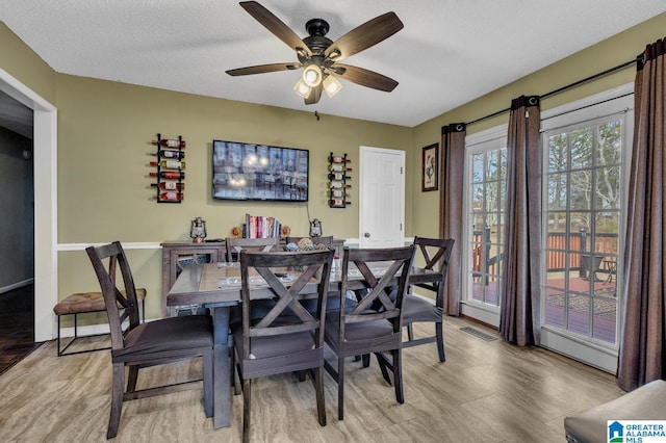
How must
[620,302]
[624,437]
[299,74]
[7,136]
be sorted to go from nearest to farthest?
[624,437], [620,302], [299,74], [7,136]

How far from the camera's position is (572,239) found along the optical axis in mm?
2834

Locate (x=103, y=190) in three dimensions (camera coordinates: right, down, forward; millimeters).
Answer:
(-2477, -331, 3328)

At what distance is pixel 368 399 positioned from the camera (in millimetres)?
2090

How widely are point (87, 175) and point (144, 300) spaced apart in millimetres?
1453

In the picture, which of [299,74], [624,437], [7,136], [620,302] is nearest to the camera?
[624,437]

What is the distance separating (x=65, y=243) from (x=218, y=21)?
8.94 feet

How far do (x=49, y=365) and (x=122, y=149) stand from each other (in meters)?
2.16

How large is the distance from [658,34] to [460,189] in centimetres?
210

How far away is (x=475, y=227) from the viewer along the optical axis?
391 cm

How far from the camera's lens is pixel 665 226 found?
205cm

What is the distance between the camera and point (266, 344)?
1735mm

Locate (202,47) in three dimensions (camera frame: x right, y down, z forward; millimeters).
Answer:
(-1131, -1509, 2670)

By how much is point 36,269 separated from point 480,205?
4862mm

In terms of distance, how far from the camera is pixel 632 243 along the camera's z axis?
7.23 ft

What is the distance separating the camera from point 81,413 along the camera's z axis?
1.93m

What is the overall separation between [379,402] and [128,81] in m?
3.94

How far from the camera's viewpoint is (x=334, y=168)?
4348 mm

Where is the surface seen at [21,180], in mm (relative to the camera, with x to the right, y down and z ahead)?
(-5457, -720, 5398)

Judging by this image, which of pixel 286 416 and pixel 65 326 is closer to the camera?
pixel 286 416

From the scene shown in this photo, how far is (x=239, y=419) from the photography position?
188cm

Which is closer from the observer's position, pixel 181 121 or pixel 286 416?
pixel 286 416
